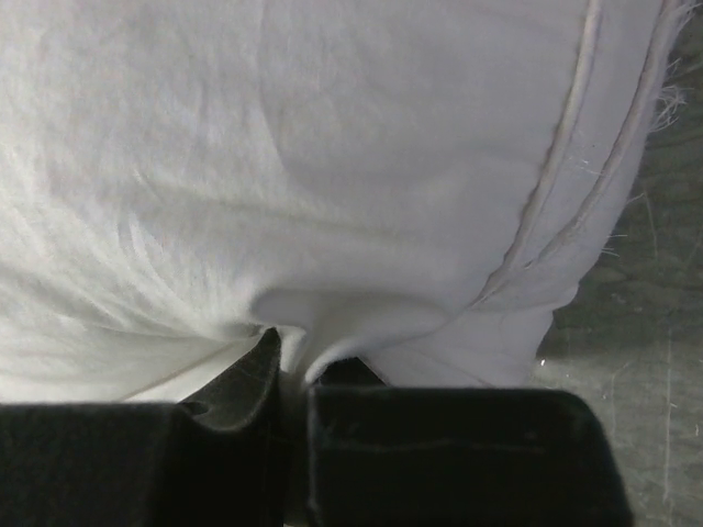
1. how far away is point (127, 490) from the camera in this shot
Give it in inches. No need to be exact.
approx. 1 in
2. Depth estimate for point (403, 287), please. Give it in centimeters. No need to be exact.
approx. 12 cm
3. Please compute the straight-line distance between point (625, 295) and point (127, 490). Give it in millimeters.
approx. 241 mm
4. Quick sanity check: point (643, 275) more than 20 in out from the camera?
no
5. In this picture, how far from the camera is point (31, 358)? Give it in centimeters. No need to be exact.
approx. 16 cm
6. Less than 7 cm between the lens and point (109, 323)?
no
